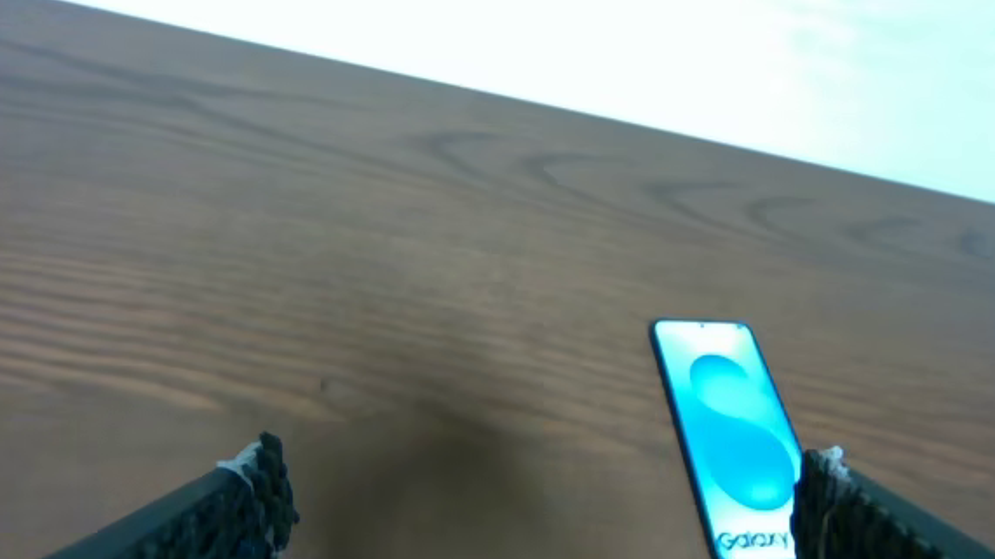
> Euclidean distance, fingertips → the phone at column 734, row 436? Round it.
Estimated at 0.27 meters.
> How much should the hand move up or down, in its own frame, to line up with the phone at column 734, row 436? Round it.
It's 0.15 meters down in the gripper's frame.
